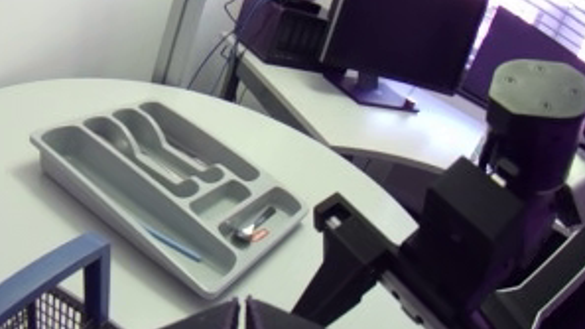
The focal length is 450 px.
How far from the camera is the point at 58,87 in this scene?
0.827m

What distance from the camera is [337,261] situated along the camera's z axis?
0.232 meters

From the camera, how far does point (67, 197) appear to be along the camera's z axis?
570 mm

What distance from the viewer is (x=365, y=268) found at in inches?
8.89

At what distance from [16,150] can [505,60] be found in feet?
5.588

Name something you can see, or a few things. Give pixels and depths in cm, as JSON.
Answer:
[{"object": "grey drawer organizer", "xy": [146, 188], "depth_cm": 59.9}]

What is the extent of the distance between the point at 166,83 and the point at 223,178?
468mm

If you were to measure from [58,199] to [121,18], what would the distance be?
72.6cm

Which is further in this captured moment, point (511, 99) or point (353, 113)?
point (353, 113)

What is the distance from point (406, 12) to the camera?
1.355m

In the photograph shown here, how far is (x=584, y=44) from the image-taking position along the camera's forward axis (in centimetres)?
209.3

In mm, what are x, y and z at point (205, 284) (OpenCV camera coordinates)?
(-99, 139, 497)

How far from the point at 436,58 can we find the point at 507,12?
0.416m

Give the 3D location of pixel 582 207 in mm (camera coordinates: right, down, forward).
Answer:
(182, 23, 236)

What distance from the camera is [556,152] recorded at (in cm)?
20.5

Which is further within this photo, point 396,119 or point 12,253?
point 396,119

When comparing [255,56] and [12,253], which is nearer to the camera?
[12,253]

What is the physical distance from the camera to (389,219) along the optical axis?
86.1 cm
